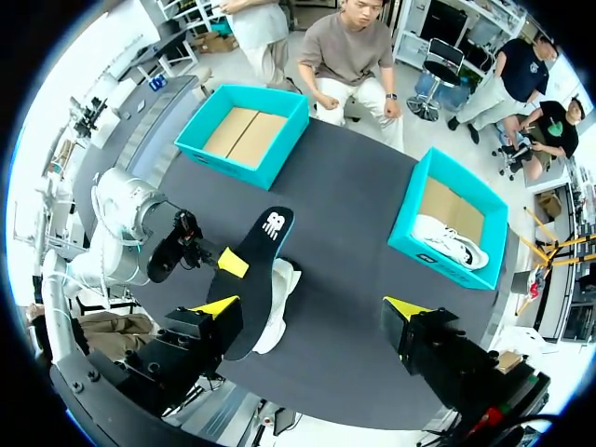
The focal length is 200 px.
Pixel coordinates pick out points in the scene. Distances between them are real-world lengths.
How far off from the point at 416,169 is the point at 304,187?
0.372 meters

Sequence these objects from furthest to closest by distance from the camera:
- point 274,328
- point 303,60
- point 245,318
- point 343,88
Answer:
1. point 343,88
2. point 303,60
3. point 274,328
4. point 245,318

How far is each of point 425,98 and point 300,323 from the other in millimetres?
2218

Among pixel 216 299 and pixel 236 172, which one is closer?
pixel 216 299

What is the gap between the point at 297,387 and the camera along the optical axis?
47.7 centimetres

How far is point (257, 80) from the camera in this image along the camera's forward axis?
174.7 cm

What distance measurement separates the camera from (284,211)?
0.339 metres

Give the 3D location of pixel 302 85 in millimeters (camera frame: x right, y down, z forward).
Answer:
(-115, -1543, 1682)

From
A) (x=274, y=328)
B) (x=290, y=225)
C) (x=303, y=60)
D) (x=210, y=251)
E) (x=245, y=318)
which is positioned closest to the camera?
(x=245, y=318)

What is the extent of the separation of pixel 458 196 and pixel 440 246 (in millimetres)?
265

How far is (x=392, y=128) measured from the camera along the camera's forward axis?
1111mm

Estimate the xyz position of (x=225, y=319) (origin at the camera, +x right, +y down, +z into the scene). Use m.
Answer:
(-0.041, 0.043, 0.079)

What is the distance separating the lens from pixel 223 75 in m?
1.820

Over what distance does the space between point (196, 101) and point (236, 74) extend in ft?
4.693

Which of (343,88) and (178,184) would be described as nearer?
(178,184)

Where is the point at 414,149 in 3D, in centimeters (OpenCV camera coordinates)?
(92.7, -72.6, 150.2)

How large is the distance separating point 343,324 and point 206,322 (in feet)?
1.730

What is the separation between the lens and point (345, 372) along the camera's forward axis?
0.484m

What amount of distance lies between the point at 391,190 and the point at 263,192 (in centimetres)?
40.8

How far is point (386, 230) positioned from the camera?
559 mm

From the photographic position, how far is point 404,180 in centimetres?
58.5

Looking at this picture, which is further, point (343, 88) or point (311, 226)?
point (343, 88)

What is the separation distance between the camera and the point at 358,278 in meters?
0.538
